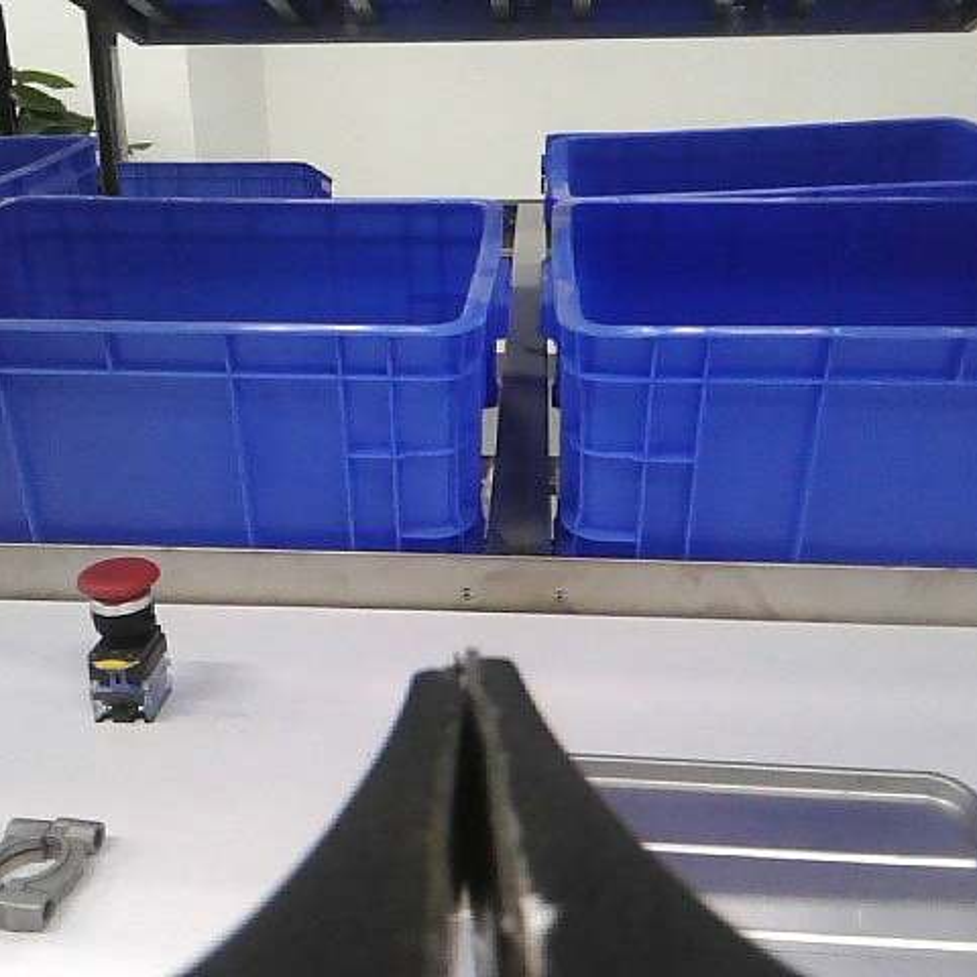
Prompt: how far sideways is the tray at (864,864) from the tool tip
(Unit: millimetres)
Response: 159 millimetres to the right, approximately.

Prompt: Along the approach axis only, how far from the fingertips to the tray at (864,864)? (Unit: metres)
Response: The tray at (864,864) is 0.222 metres ahead.

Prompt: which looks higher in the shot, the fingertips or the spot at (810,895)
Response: In the shot, the fingertips appear higher than the spot at (810,895).

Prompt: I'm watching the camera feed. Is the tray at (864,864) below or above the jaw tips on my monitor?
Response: The tray at (864,864) appears below the jaw tips in the photo.

